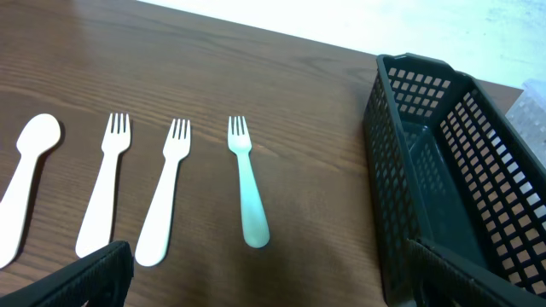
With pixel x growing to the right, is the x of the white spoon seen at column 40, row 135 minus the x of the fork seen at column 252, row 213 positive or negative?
Negative

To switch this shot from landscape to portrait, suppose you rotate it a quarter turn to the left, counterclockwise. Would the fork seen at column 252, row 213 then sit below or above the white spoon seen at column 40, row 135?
Above

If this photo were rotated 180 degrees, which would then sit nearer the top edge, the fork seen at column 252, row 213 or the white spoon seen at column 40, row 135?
The fork

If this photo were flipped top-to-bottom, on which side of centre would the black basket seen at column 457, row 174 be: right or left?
Right

